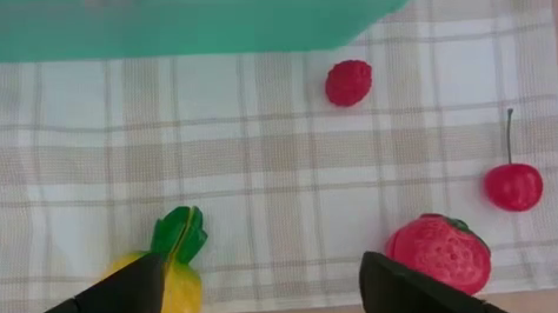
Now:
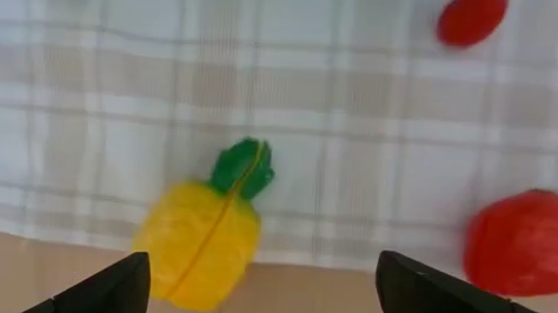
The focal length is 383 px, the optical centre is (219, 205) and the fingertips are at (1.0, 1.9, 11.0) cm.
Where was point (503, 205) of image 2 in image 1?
[403, 231]
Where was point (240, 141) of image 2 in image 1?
[174, 209]
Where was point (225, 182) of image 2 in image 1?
[163, 249]
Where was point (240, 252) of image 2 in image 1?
[185, 312]
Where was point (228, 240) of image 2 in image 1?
[172, 303]
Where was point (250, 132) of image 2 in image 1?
[181, 200]
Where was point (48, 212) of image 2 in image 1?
[2, 301]
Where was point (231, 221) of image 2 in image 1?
[172, 285]
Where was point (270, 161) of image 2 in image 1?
[202, 224]
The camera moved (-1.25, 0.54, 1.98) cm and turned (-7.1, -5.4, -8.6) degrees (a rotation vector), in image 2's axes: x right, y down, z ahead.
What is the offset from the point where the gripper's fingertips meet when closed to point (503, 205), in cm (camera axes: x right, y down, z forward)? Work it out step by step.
In image 1: (403, 231)
Lens distortion: small
Corrected for the turn = (403, 231) rotated by (7.1, 5.4, 8.6) degrees = (446, 215)
Shift in x = 446 - 503 = -57 px
Pixels from centre = 446 - 219 = 227 px
Depth = (focal length * move right - pixels from centre * move ahead) / shift = (383 * (-1.25) - 227 * 1.98) / (-57) = (-478.75 - 449.46) / (-57) = -928.21 / (-57) = 16.3 cm
Right of the camera = (x - centre x) * depth / focal length = (503 - 219) * 16.3 / 383 = 12.1 cm
Down from the camera = (y - centre y) * depth / focal length = (205 - 205) * 16.3 / 383 = 0.0 cm
From the fingertips = (right, down, depth) - fingertips = (12.1, 0.0, 16.3) - (1.0, 1.9, 11.0) = (11.1, -1.9, 5.3) cm
Between the fingers? no
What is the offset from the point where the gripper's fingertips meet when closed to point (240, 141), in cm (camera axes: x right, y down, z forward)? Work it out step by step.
In image 1: (174, 209)
Lens distortion: small
Corrected for the turn = (174, 209) rotated by (7.1, 5.4, 8.6) degrees = (213, 158)
Shift in x = 213 - 240 = -27 px
Pixels from centre = 213 - 219 = -6 px
Depth = (focal length * move right - pixels from centre * move ahead) / shift = (383 * (-1.25) - (-6) * 1.98) / (-27) = (-478.75 - (-11.88)) / (-27) = -466.87 / (-27) = 17.3 cm
Right of the camera = (x - centre x) * depth / focal length = (240 - 219) * 17.3 / 383 = 0.9 cm
Down from the camera = (y - centre y) * depth / focal length = (141 - 205) * 17.3 / 383 = -2.9 cm
From the fingertips = (right, down, depth) - fingertips = (0.9, -2.9, 17.3) - (1.0, 1.9, 11.0) = (-0.1, -4.8, 6.3) cm
Between the fingers? no
